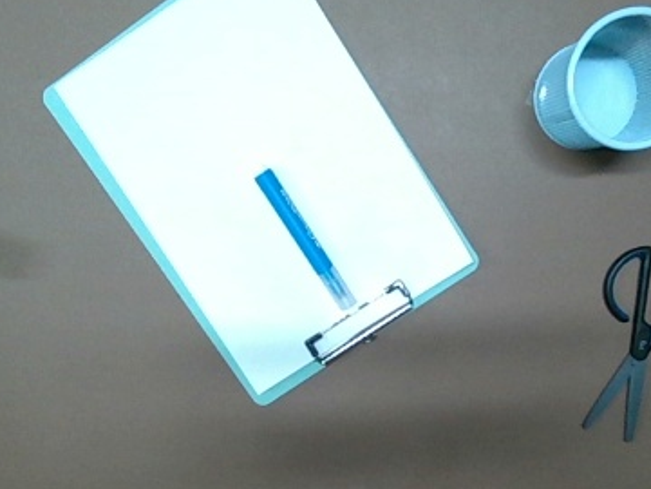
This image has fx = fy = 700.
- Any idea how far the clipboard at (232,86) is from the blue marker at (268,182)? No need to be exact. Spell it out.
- Eight centimetres.
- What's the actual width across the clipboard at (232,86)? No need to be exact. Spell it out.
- Thirty centimetres.
